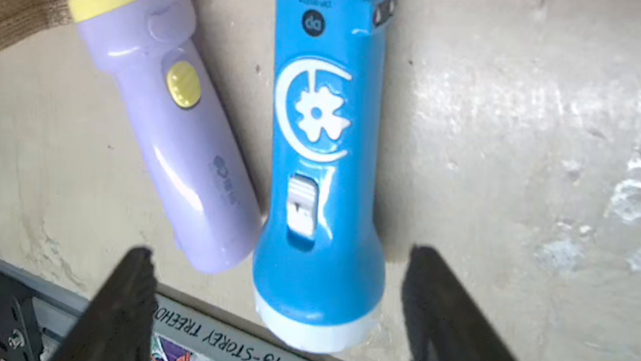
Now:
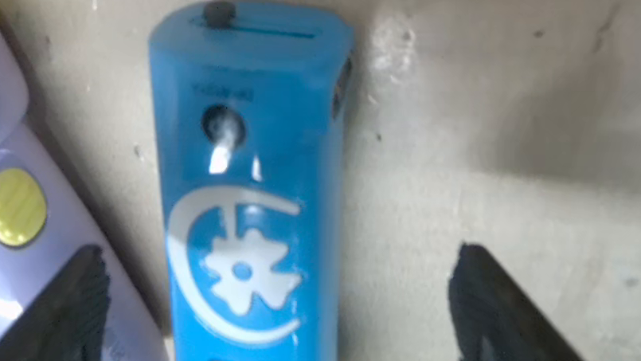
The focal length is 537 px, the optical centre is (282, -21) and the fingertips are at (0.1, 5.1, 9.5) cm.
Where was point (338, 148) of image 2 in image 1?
[381, 58]
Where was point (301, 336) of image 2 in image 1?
[348, 163]
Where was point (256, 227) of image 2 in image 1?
[326, 86]
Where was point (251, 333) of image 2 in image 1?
[318, 154]
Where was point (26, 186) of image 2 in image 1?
[192, 73]
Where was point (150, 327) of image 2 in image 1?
[252, 193]
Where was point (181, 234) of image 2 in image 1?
[284, 88]
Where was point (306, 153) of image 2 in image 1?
[359, 42]
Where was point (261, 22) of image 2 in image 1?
out of view
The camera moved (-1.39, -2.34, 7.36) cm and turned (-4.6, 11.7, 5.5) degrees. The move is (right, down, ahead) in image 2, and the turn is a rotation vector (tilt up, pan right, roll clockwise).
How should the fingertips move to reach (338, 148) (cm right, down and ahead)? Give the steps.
In image 1: (381, 58)
Lens distortion: small
With the camera's turn undone = (381, 58) rotated by (4.6, -11.7, -5.5) degrees = (275, 9)
Disparity in y = 9 − 148 = -139 px
Pixels from centre = 9 − (-21) = 30 px
Depth = (focal length × move down − pixels from centre × move ahead) ÷ disparity = (537 × (-2.34) − 30 × 7.36) ÷ (-139) = (-1256.58 − 220.8) ÷ (-139) = -1477.38 ÷ (-139) = 10.6 cm
Right of the camera ≈ 1.1 cm
Down from the camera ≈ 3.1 cm
Offset = (right, down, depth) − fingertips = (1.1, 3.1, 10.6) − (0.1, 5.1, 9.5) = (1.0, -2.0, 1.1) cm
Between the fingers? no
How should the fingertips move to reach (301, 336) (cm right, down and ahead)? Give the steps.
In image 1: (348, 163)
Lens distortion: small
With the camera's turn undone = (348, 163) rotated by (4.6, -11.7, -5.5) degrees = (253, 113)
Disparity in y = 113 − 336 = -223 px
Pixels from centre = 113 − (-21) = 134 px
Depth = (focal length × move down − pixels from centre × move ahead) ÷ disparity = (537 × (-2.34) − 134 × 7.36) ÷ (-223) = (-1256.58 − 986.24) ÷ (-223) = -2242.82 ÷ (-223) = 10.1 cm
Right of the camera ≈ 0.4 cm
Down from the camera ≈ 6.3 cm
Offset = (right, down, depth) − fingertips = (0.4, 6.3, 10.1) − (0.1, 5.1, 9.5) = (0.3, 1.2, 0.6) cm
Between the fingers? maybe
